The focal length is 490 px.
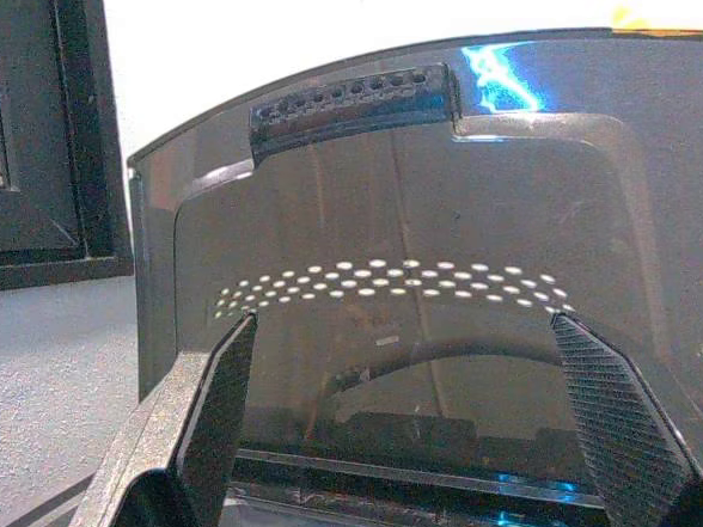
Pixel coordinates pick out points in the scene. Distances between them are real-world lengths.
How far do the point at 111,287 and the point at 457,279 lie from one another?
0.417 meters

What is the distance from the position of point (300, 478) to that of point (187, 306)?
0.528ft

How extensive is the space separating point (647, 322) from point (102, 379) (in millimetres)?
529

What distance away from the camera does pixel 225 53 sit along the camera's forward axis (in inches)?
21.78

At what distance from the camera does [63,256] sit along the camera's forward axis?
53.8cm

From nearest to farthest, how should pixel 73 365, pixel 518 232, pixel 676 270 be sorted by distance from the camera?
pixel 676 270, pixel 518 232, pixel 73 365

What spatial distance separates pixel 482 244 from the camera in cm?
29.9

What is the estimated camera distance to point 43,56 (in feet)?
1.787

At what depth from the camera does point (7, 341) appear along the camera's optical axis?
45.9 centimetres

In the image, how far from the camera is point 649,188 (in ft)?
0.827

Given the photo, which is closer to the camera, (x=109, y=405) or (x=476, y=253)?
(x=476, y=253)

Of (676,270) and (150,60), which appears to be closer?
(676,270)

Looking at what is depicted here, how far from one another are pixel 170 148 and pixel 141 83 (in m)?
0.270

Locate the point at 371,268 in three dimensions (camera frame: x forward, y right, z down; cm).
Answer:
(33.6, 1.4, 0.3)

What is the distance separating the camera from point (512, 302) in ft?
0.962

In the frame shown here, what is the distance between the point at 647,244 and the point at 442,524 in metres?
0.208

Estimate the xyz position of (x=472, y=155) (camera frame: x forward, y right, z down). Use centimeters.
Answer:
(29.7, 7.5, -6.7)

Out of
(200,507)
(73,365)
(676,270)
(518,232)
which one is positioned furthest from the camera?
(73,365)

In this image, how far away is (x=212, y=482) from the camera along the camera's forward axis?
8.1cm

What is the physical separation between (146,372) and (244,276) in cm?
12.0

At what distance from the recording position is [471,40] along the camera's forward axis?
294 mm

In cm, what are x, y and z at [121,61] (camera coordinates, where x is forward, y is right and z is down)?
(60.4, -28.9, -25.4)

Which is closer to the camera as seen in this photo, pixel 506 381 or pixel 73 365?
pixel 506 381
